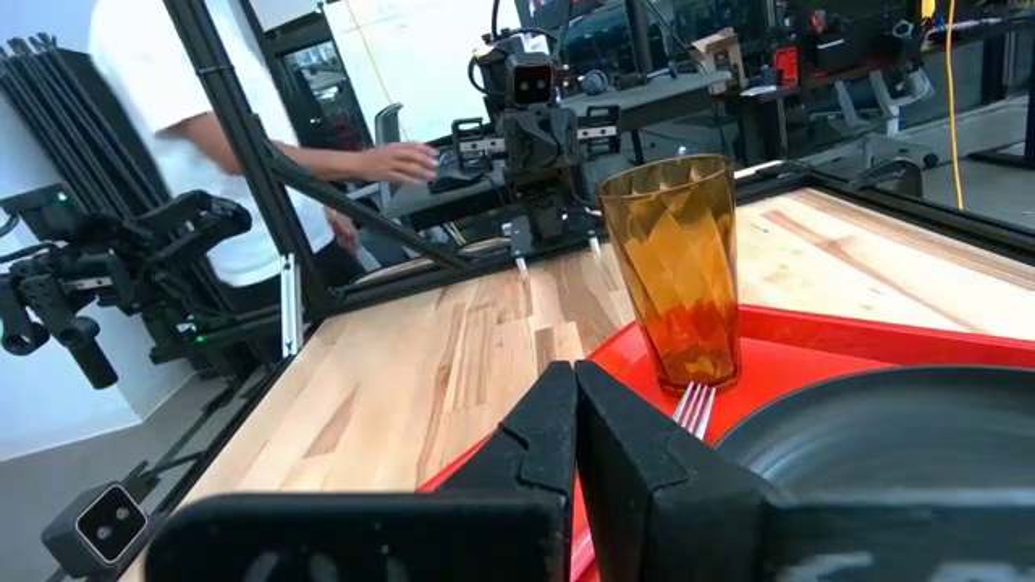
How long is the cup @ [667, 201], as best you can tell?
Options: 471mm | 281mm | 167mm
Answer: 167mm
